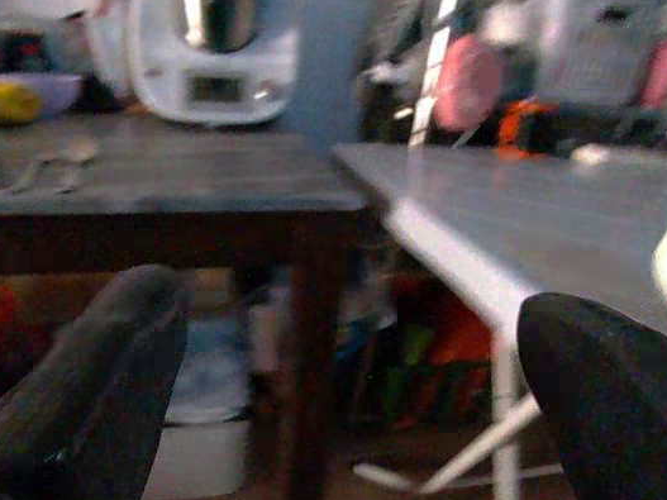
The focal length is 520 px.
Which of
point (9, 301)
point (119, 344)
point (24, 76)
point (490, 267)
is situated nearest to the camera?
point (119, 344)

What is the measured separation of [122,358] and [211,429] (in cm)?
94.7

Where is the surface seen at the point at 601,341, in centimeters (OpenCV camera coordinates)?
(4.0, 1.4, 7.6)

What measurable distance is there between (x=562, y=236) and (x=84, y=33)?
0.97 meters

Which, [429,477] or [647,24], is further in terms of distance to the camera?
[429,477]

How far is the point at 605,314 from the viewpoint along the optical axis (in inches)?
3.25

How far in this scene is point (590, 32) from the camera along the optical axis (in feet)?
3.01

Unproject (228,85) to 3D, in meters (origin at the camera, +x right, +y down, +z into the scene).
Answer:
(-0.181, -0.284, 0.885)

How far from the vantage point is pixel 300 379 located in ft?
2.19

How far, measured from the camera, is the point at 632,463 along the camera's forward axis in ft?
0.22

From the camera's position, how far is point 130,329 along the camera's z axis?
0.07m

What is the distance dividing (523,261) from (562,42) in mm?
665

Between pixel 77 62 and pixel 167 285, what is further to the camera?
pixel 77 62

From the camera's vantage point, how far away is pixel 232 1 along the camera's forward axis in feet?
2.84

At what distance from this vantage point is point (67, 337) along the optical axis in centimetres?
7.1

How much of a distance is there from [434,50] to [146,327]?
35.16 inches

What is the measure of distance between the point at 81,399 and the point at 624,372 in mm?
71

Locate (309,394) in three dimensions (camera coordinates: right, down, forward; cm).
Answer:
(-3.2, 19.6, 68.5)

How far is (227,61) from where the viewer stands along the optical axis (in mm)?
893

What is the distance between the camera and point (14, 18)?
99.0cm

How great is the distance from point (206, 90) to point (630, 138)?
0.75 m

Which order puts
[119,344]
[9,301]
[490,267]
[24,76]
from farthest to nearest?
1. [9,301]
2. [24,76]
3. [490,267]
4. [119,344]
